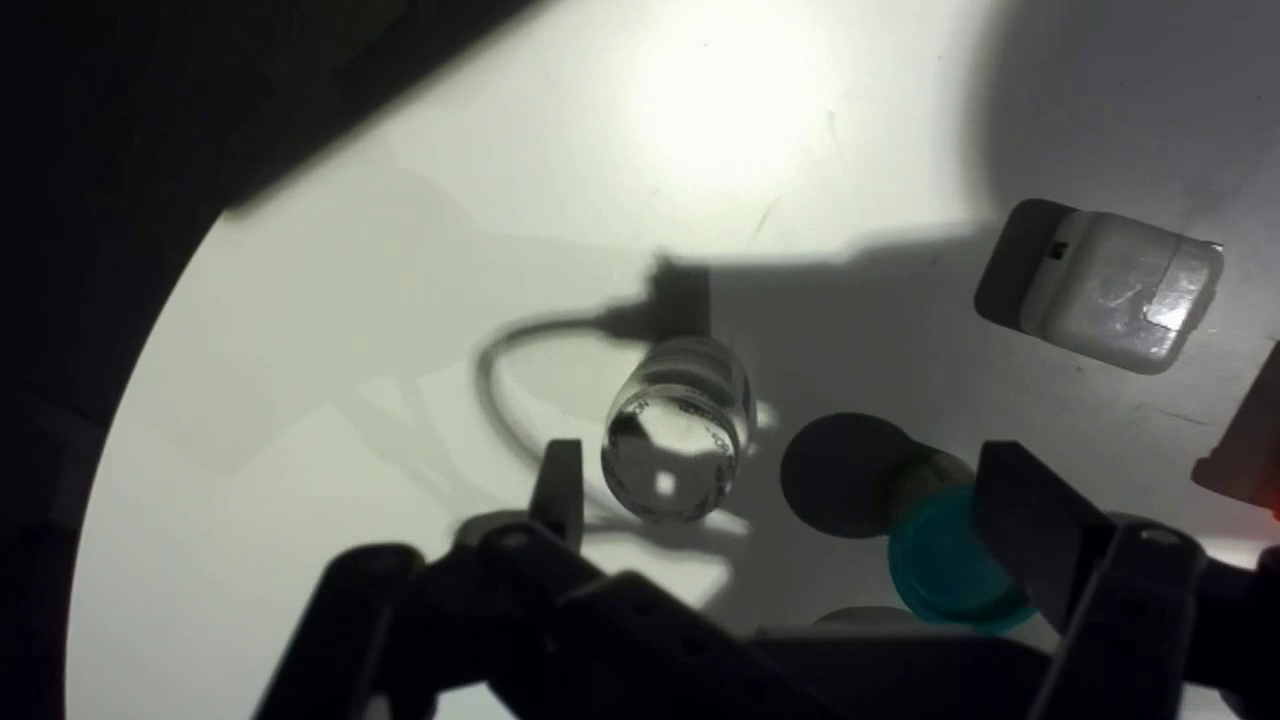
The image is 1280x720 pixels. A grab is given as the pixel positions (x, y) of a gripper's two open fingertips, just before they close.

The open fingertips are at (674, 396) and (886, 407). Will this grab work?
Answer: No

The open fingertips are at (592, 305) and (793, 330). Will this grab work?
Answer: No

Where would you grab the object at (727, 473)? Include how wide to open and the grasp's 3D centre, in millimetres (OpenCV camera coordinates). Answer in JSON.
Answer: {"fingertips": [[591, 391], [770, 467]], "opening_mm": 62, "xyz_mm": [12, 20, 235]}

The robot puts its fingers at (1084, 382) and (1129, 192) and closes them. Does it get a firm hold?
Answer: Yes

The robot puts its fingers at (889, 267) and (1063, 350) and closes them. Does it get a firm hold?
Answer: No

